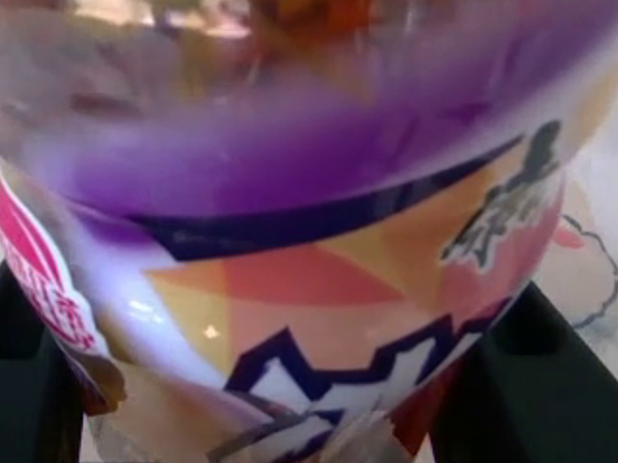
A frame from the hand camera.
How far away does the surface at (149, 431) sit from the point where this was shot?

It's 7.9 cm away.

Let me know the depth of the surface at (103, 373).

I'd estimate 7.4 cm.

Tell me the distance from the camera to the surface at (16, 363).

The depth is 7.8 cm.

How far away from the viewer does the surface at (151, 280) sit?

5.9 cm.

